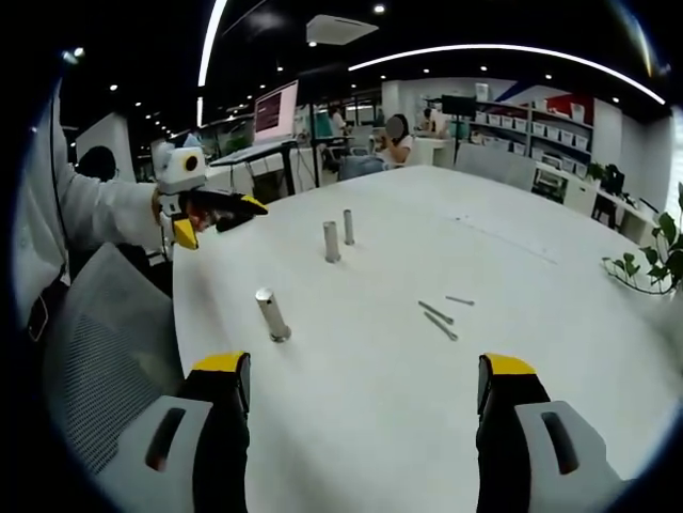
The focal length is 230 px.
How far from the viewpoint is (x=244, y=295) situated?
0.304 m

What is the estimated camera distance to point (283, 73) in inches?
141.88

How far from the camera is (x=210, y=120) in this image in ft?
12.966

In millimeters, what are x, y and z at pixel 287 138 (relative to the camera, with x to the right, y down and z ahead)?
(-246, -443, 726)

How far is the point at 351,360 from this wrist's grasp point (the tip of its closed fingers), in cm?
9.7

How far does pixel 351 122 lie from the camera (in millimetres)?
5254

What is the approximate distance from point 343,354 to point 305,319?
7.0cm

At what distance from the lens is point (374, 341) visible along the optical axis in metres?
0.233

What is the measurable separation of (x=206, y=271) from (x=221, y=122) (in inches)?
232.10

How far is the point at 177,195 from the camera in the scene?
241 mm

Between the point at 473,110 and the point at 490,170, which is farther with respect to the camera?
the point at 473,110

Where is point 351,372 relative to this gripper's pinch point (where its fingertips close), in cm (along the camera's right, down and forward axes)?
(-0.7, 5.0, 7.6)

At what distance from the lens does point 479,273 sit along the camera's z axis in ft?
1.047

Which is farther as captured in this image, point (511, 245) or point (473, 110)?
point (473, 110)

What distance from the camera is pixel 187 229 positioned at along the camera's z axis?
0.202 m

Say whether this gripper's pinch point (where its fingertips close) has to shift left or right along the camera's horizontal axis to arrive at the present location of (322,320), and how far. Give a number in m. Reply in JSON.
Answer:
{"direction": "left", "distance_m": 0.042}

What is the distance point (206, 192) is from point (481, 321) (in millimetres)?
417

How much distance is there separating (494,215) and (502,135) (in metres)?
5.004

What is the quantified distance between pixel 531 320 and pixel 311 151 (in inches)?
90.46

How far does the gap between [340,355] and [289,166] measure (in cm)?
96.5

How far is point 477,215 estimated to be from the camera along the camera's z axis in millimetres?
511

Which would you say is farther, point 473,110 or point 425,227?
point 473,110

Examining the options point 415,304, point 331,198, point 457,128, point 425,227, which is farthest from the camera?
point 457,128

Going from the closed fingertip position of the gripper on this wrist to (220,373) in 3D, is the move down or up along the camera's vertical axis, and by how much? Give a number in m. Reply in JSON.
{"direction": "up", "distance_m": 0.022}

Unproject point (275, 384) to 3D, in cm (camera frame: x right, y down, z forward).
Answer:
(-7.7, 12.4, 18.9)

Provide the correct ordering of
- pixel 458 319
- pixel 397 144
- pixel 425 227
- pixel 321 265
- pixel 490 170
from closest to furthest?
pixel 458 319 < pixel 321 265 < pixel 425 227 < pixel 490 170 < pixel 397 144

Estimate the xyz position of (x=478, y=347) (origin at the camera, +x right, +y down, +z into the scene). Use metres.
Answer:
(0.137, 0.098, 0.208)
